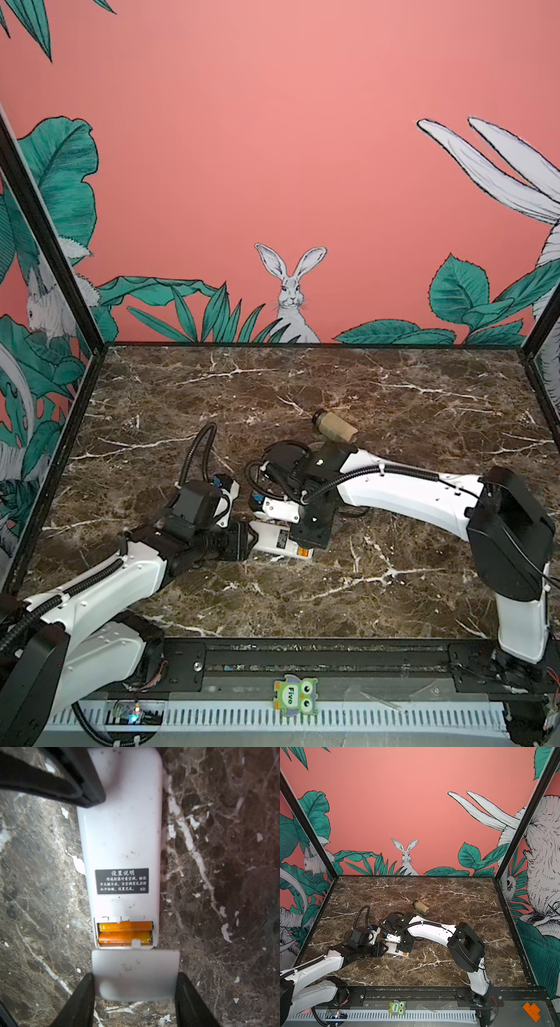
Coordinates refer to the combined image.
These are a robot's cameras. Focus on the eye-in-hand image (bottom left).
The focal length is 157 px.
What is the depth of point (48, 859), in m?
0.12
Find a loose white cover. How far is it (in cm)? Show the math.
Position in the image: (135, 962)
Edge pixels: (93, 975), (177, 975)
Span in pixels = 177 − 93 = 84 px
Physical span ≈ 4.7 cm
Distance = focal length × physical span / span in pixels = 157 × 4.7 / 84 = 8.8 cm
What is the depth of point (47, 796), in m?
0.07
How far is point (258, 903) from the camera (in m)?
0.14
